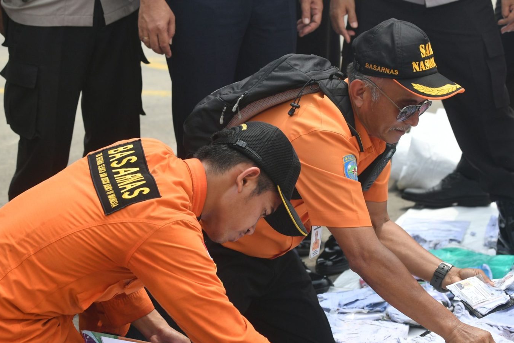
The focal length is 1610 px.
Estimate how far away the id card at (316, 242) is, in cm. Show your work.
Edges: (317, 226), (314, 258)
Actual size ≈ 11.4 cm
Size in the image = √((317 − 314)² + (258 − 226)²) = 32 px
Depth = focal length × actual size / size in the image = 1610 × 11.4 / 32 = 573.6 cm
